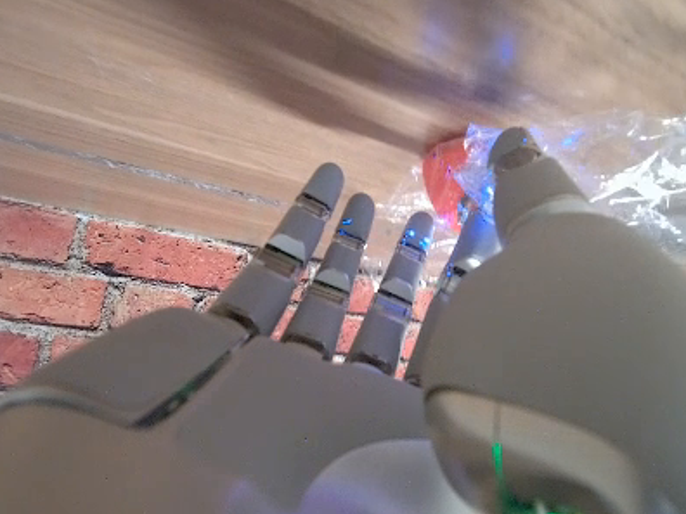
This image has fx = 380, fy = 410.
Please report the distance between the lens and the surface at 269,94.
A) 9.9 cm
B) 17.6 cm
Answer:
B
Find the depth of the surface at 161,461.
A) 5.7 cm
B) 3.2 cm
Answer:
A
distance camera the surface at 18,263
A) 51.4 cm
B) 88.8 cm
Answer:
A
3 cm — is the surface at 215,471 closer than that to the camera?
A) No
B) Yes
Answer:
A
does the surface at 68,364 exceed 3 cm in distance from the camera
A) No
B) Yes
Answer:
B
